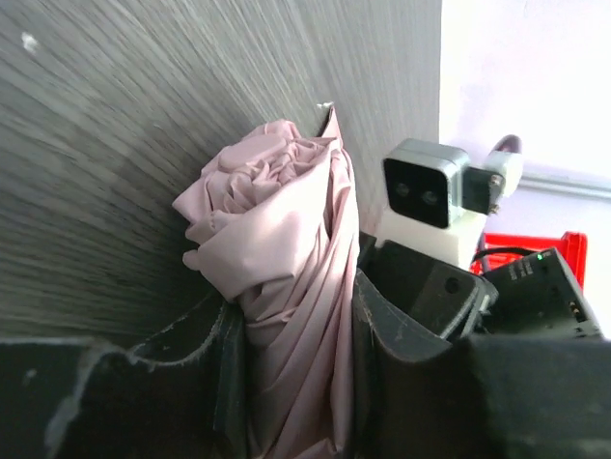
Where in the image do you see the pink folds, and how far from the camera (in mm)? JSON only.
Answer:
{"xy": [278, 240], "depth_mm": 99}

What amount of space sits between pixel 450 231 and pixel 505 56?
0.51 metres

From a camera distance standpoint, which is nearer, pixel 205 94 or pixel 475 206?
pixel 205 94

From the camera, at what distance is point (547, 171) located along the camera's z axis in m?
0.83

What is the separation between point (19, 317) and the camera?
84 millimetres

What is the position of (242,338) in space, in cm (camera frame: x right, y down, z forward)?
(-1.7, 3.0, 10.4)

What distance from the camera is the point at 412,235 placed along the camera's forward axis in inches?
8.65

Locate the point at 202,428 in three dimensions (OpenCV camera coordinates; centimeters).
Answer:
(-1.9, 3.6, 6.8)

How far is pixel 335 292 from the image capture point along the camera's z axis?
0.11m

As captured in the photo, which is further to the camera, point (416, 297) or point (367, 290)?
point (416, 297)

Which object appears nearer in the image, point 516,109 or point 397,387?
point 397,387

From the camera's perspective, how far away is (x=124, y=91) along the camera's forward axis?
0.10 m

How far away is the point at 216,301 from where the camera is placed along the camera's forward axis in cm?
10.6

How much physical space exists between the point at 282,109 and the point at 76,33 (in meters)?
0.10

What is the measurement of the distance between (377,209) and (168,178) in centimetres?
30.6

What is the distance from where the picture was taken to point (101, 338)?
105mm

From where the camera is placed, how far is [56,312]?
0.301 feet

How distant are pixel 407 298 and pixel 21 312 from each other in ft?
0.53
